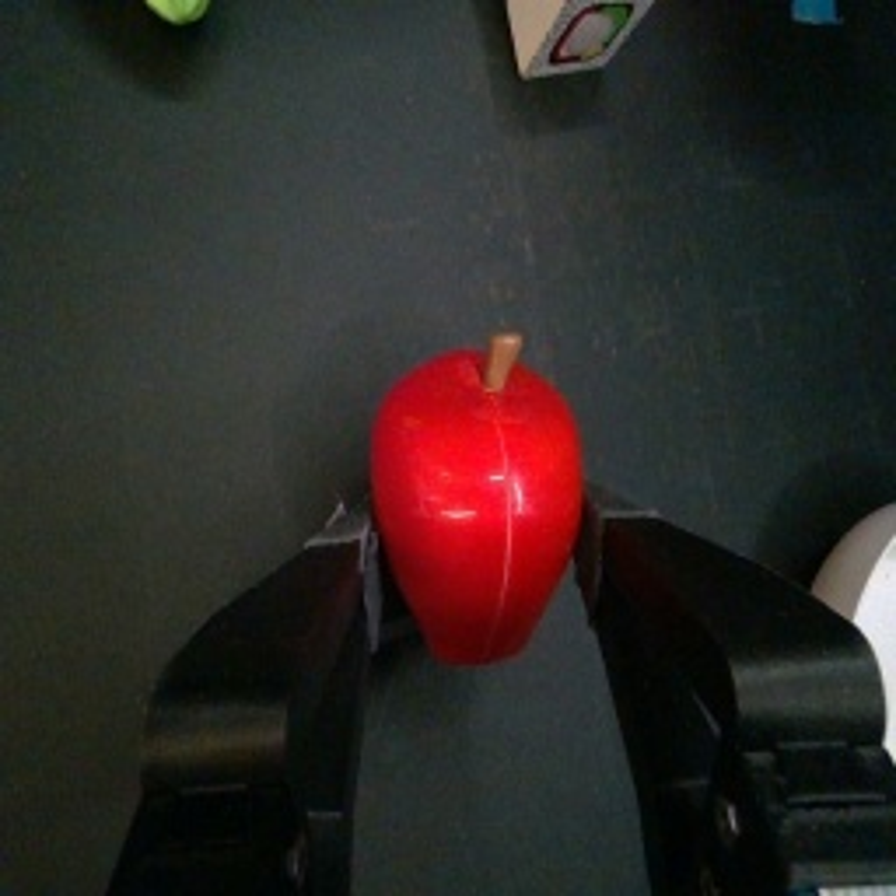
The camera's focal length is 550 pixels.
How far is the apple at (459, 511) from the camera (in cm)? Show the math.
Physical size ≈ 4.4 cm
Opposite edges: (384, 536), (580, 471)
Size in the image = √((580 - 384)² + (536 - 471)²) = 206 px
Distance = focal length × physical size / size in the image = 550 × 4.4 / 206 = 11.7 cm
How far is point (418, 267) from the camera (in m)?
0.210
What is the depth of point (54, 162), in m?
0.182
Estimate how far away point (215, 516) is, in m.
0.181
